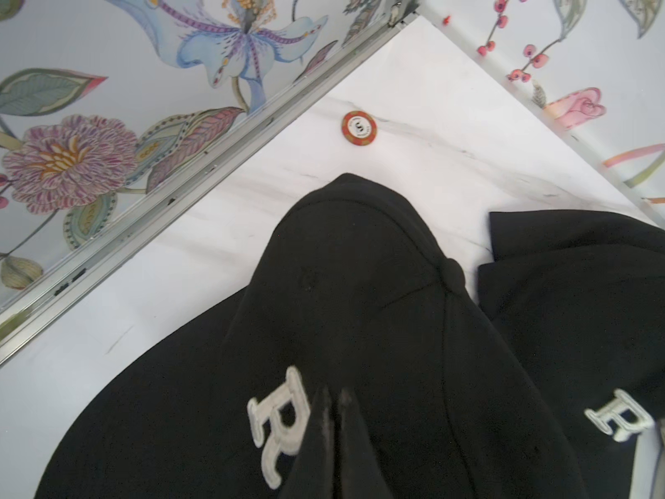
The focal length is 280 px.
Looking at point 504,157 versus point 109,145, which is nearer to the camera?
point 109,145

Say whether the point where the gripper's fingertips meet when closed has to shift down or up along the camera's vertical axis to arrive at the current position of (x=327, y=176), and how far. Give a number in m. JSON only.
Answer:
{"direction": "up", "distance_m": 0.118}

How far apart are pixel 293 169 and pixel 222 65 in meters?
0.111

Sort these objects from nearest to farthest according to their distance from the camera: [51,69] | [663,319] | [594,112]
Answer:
[51,69] < [663,319] < [594,112]

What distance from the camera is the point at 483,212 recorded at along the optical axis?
304 millimetres

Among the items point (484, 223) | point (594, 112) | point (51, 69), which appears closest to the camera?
point (51, 69)

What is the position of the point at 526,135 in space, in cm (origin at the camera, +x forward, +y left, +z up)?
(34.2, -24.3, 13.4)

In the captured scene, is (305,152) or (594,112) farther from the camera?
(594,112)

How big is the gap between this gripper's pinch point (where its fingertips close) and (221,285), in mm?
173

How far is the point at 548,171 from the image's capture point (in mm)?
333

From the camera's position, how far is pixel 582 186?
1.098 ft

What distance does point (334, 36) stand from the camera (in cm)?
36.1

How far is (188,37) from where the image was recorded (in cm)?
22.0

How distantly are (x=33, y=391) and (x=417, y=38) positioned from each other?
493mm

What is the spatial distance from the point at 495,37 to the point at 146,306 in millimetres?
503

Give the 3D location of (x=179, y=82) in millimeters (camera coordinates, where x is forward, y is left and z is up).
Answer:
(241, 132, 135)

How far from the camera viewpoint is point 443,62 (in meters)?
0.348

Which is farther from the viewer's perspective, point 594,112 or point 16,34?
point 594,112

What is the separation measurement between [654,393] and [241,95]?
0.430 m

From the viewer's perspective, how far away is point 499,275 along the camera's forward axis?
257mm

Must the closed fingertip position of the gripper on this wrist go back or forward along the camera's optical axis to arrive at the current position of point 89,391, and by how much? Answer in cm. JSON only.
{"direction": "forward", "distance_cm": 11.0}

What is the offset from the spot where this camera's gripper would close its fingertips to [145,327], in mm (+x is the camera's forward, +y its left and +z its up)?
(126, 147, -9)

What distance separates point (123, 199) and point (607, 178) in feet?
1.906

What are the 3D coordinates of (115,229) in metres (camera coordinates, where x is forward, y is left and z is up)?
(0.281, 0.215, 0.019)

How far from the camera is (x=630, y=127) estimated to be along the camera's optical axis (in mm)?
336

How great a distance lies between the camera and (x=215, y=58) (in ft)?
0.828

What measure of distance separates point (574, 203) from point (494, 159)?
10.8 centimetres
